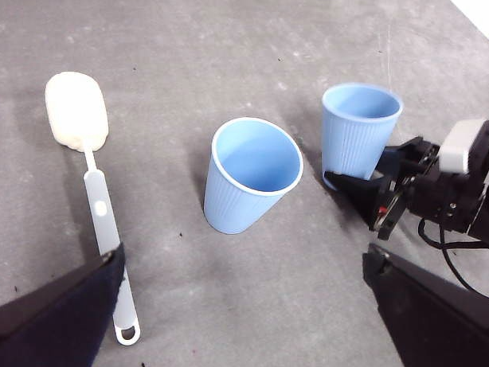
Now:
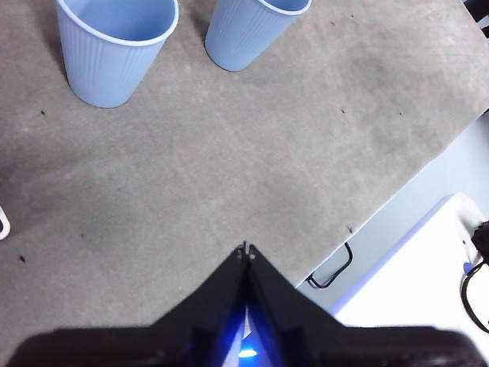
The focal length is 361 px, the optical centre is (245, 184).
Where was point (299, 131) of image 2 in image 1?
hidden
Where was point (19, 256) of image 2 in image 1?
[141, 363]
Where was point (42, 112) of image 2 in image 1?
[180, 234]
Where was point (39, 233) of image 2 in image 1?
[160, 343]
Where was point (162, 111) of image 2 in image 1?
[274, 240]
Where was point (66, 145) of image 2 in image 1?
[194, 264]
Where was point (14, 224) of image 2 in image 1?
[143, 332]
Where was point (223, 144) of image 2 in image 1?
[327, 276]
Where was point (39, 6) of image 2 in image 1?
[191, 150]
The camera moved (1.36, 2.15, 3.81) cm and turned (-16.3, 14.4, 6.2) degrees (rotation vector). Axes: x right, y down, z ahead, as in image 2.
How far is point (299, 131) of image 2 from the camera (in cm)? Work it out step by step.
In image 1: hidden, so can't triangulate
Depth ≈ 43.2 cm
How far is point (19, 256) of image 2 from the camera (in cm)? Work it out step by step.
In image 1: (141, 363)
Lens distortion: small
With the camera's turn undone = (141, 363) rotated by (16.3, -14.4, -6.2) degrees = (65, 274)
Shift in x = 65 - 19 = 46 px
Pixels from centre = 65 - 245 = -180 px
Depth = (focal length × move right - pixels from centre × move ahead) / shift = (361 × 1.36 - (-180) × 3.81) / 46 = (490.96 - (-685.8)) / 46 = 1176.76 / 46 = 25.6 cm
